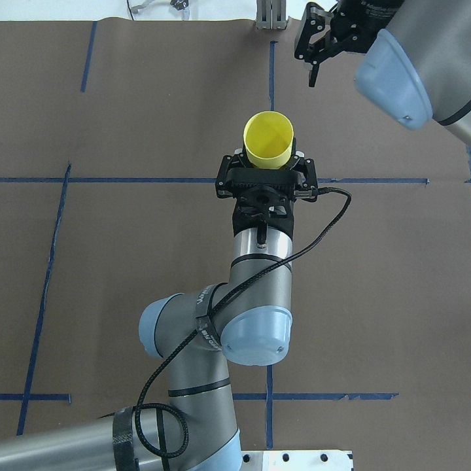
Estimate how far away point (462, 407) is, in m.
0.76
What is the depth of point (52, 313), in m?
0.80
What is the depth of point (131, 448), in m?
0.50
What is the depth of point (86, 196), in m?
0.88
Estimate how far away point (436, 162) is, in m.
0.92
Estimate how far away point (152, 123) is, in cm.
94.1
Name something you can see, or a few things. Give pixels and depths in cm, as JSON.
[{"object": "yellow plastic cup", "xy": [268, 136], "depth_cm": 63.2}, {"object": "left black braided cable", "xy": [147, 377], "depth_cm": 76.4}, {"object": "aluminium frame post", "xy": [271, 14], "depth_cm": 99.2}]
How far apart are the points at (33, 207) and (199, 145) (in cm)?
33.7
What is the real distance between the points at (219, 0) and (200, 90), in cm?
38.6
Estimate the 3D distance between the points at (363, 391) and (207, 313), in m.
0.36
